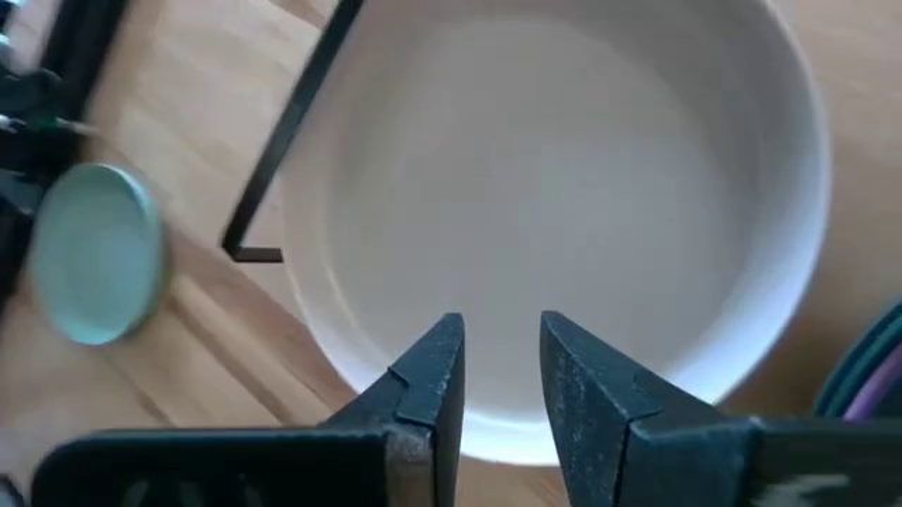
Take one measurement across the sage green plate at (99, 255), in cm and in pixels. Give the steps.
Real size ≈ 19.0 cm
Opposite edges: (83, 343), (111, 166)
Size in pixels = √((111 - 83)² + (343 - 166)²) = 179 px
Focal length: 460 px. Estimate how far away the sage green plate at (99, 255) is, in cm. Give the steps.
Distance = focal length · real size / size in pixels = 460 · 19.0 / 179 = 48.8 cm
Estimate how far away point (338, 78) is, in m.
0.178
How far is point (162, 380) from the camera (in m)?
0.461
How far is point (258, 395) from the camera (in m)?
0.416
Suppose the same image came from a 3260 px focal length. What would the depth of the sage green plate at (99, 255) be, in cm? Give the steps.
Distance = focal length · real size / size in pixels = 3260 · 19.0 / 179 = 346.0 cm
